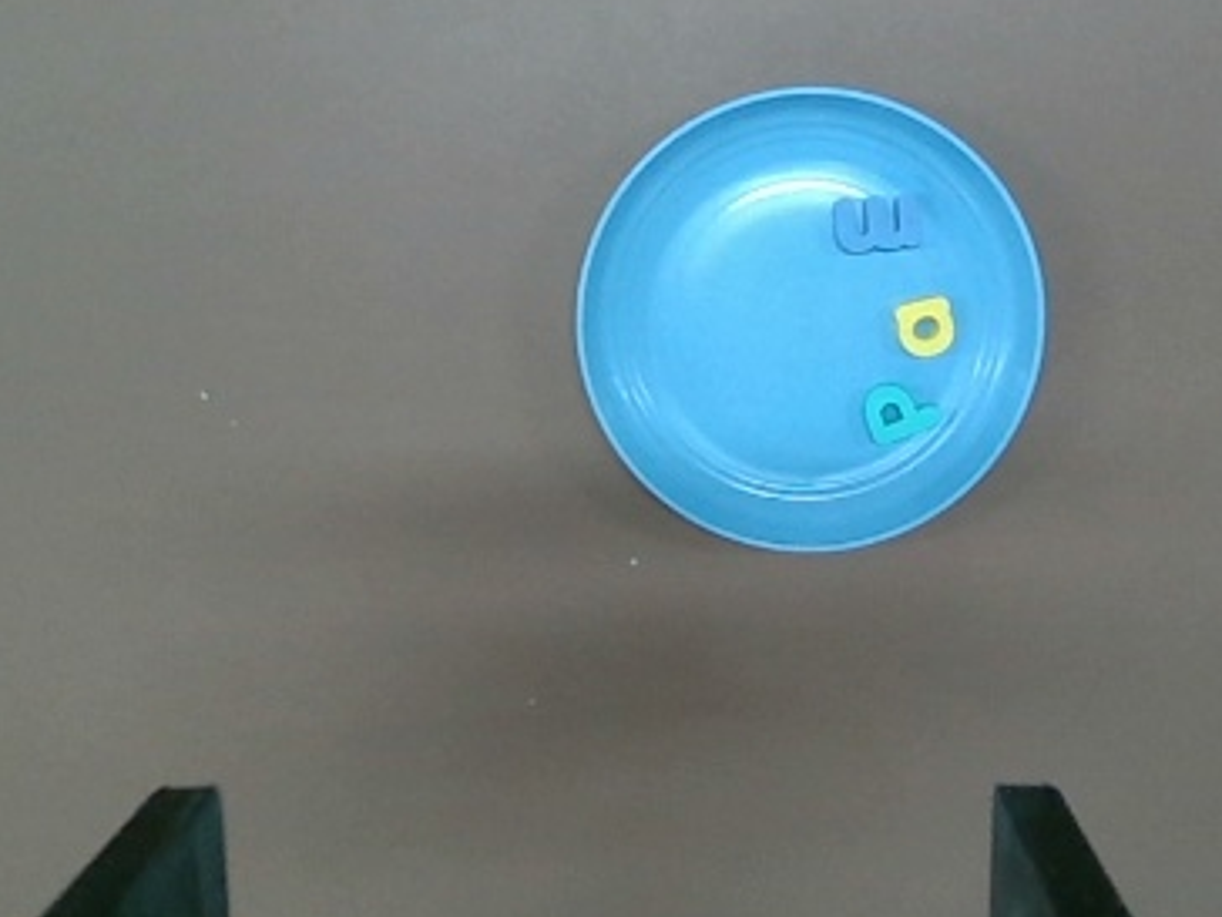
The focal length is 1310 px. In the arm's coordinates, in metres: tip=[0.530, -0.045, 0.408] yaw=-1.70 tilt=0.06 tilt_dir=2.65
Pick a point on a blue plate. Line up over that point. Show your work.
Blue plate: pixel (703, 314)
Where the gripper would land: (691, 333)
Offset right in the picture: about 0.005 m
Offset up in the picture: about 0.009 m
Picture right, in the arm's axes = (cos(yaw), sin(yaw)) = (cos(-1.70), sin(-1.70)) = (-0.129, -0.992)
Picture up, in the arm's axes = (-sin(yaw), cos(yaw)) = (0.992, -0.129)
Move = offset right * picture right + offset up * picture up = 0.005 * (-0.129, -0.992) + 0.009 * (0.992, -0.129) = (0.008, -0.006) m
New position = tip + move = (0.530, -0.045) + (0.008, -0.006) = (0.538, -0.051) m
Length of the move = sqrt(0.008^2 + (-0.006)^2) = 0.010 m
Lined up before moving (within 0.02 m)? 0.010 < 0.02, so yes
